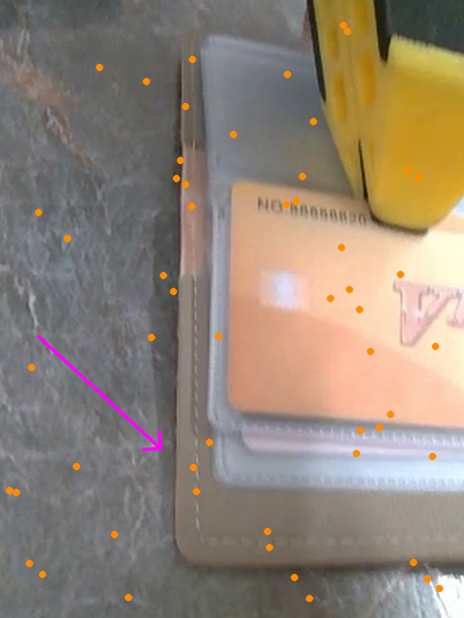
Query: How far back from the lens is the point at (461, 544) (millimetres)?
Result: 114
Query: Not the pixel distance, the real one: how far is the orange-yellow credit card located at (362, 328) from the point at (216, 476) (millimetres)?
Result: 44
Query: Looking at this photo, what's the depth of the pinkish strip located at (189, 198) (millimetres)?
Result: 156
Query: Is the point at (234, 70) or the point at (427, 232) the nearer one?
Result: point at (427, 232)
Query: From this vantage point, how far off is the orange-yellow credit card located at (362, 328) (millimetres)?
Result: 132
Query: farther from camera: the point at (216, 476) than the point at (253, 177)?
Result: No
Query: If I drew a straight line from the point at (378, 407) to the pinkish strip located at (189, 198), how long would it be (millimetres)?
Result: 68
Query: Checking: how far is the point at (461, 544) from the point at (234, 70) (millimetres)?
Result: 150
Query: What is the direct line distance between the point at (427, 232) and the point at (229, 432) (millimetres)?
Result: 72
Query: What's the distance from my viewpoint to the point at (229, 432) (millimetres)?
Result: 115
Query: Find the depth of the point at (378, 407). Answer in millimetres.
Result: 123
